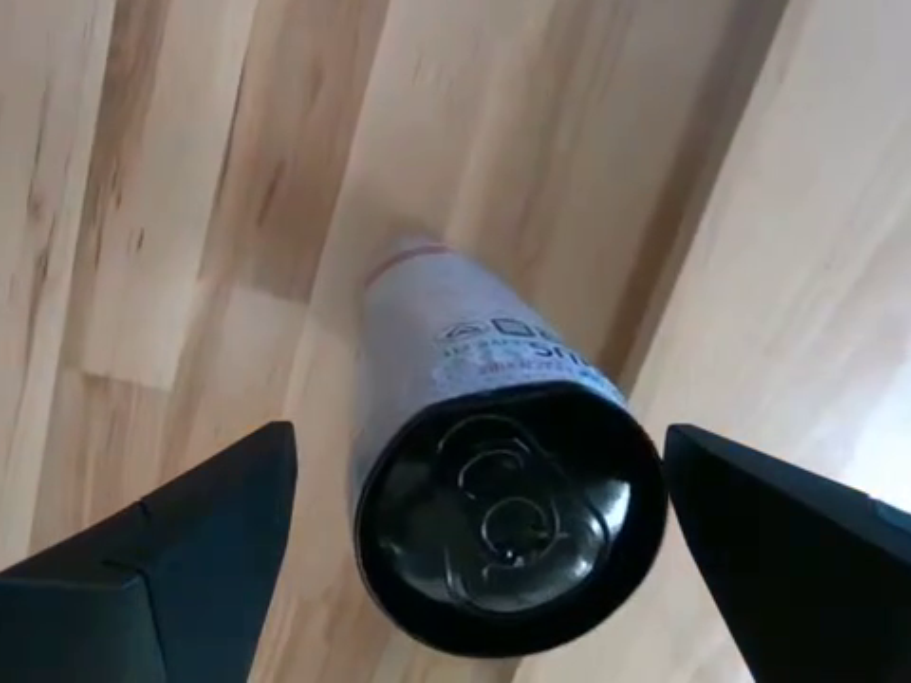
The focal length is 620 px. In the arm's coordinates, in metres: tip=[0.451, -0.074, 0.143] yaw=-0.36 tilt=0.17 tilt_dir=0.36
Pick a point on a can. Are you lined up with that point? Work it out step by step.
Can: pixel (507, 490)
Spot straight below the gripper: (496, 447)
Error right in the image ~ 0.000 m
Error up in the image ~ -0.004 m
Image right, in the arm's axes = (cos(yaw), sin(yaw)) = (cos(-0.36), sin(-0.36)) = (0.936, -0.352)
Image up, in the arm's axes = (-sin(yaw), cos(yaw)) = (0.352, 0.936)
Move = error right * image right + error up * image up = 0.000 * (0.936, -0.352) + (-0.004) * (0.352, 0.936) = (-0.001, -0.004) m
Goal = tip + move = (0.451, -0.074) + (-0.001, -0.004) = (0.450, -0.078) m
Distance to move = sqrt((-0.001)**2 + (-0.004)**2) = 0.004 m
Lined up (within 0.02 m)? 0.004 < 0.02, so yes
